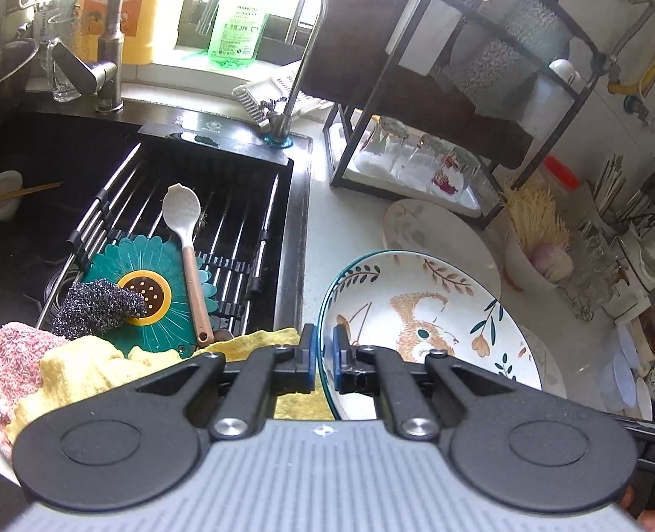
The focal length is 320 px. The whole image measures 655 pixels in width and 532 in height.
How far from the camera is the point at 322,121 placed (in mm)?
528

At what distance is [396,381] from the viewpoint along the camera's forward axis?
8.0cm

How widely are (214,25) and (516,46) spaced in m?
0.47

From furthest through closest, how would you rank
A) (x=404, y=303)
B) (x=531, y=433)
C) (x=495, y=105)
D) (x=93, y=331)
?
1. (x=495, y=105)
2. (x=93, y=331)
3. (x=404, y=303)
4. (x=531, y=433)

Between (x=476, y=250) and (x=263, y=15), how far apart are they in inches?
19.98

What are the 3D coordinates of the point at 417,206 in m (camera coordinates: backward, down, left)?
(-0.418, -0.081, -0.123)

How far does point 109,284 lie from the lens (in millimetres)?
268

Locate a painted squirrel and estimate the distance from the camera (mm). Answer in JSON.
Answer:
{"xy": [424, 314], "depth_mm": 226}

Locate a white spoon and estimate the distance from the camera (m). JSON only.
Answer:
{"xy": [185, 246], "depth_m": 0.352}

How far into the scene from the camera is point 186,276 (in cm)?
33.4

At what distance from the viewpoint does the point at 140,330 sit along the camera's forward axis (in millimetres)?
293

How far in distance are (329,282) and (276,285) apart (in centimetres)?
5.6

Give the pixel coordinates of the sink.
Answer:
(91,195)

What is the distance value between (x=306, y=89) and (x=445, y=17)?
22.4 centimetres

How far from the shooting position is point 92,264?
1.003 feet

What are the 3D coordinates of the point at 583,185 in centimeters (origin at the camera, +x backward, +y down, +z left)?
(-55.9, -18.6, -61.3)

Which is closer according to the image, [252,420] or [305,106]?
[252,420]

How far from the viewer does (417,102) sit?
390 mm

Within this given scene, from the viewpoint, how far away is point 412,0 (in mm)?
241

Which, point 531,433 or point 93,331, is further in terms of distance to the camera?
point 93,331

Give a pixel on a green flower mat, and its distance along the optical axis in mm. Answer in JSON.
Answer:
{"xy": [155, 297], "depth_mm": 322}
